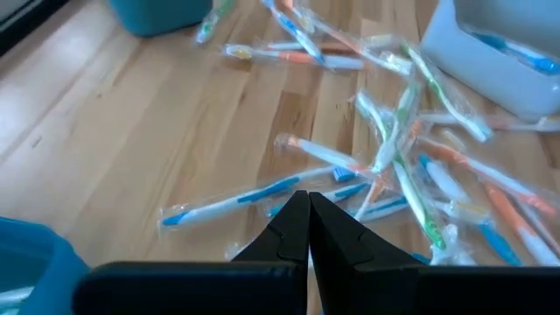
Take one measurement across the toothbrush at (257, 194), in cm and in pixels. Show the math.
Physical size ≈ 15.4 cm
Edges: (166, 226), (331, 170)
Size in the image = √((331 - 166)² + (226 - 170)²) = 174 px
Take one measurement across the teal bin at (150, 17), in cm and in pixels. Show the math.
Physical size ≈ 10.2 cm
Edges: (118, 18), (202, 18)
Size in the image = 202 - 118 = 84 px
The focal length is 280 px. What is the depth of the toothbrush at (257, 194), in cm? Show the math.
Distance = focal length × physical size / size in the image = 280 × 15.4 / 174 = 24.8 cm
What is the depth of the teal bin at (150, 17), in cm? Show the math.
Distance = focal length × physical size / size in the image = 280 × 10.2 / 84 = 34.0 cm
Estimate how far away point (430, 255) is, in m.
0.243
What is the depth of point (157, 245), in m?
0.228
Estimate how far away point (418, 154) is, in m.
0.286
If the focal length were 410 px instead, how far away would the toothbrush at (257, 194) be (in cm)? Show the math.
Distance = focal length × physical size / size in the image = 410 × 15.4 / 174 = 36.3 cm
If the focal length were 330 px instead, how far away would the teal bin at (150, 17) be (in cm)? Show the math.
Distance = focal length × physical size / size in the image = 330 × 10.2 / 84 = 40.1 cm
